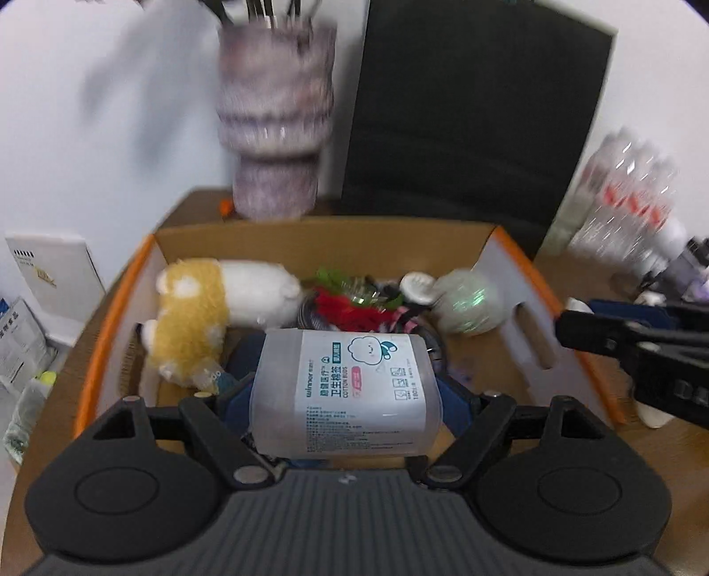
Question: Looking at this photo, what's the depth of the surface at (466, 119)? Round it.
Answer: 29 cm

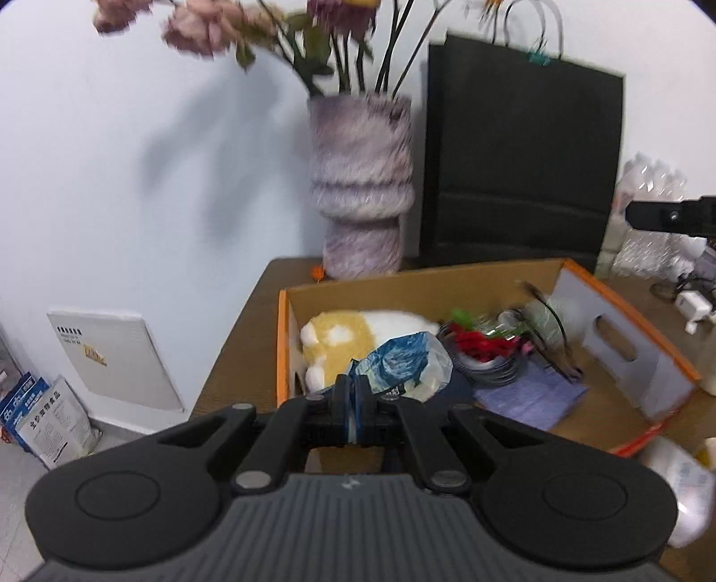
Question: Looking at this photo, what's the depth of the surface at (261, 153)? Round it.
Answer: 46 cm

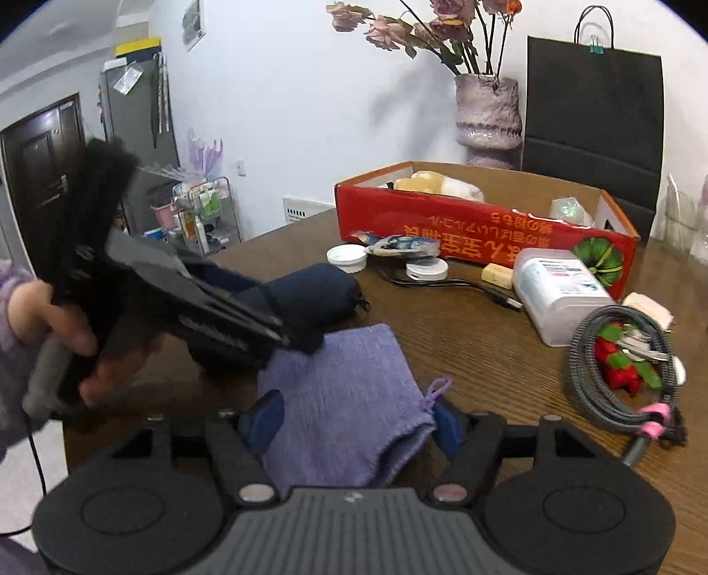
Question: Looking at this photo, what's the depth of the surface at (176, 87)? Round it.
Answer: 169 cm

